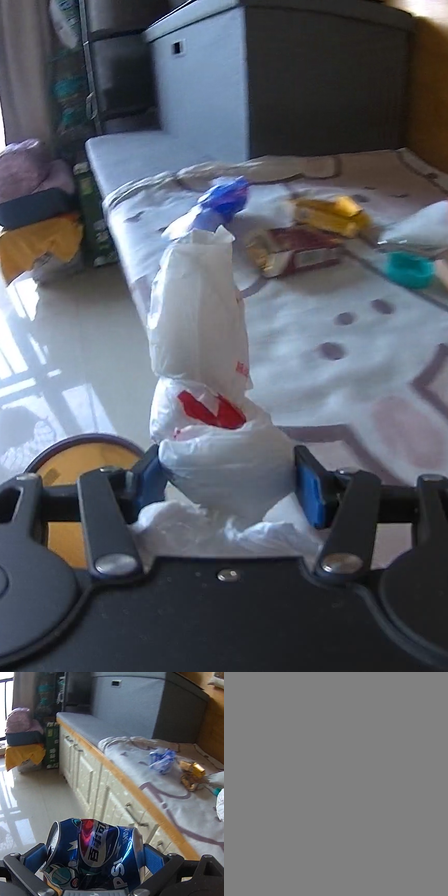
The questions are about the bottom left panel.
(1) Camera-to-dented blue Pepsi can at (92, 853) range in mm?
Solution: 116 mm
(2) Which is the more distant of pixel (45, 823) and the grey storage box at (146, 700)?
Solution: pixel (45, 823)
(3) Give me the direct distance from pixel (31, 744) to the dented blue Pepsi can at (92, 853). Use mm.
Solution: 1301 mm
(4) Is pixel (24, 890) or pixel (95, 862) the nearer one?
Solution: pixel (24, 890)
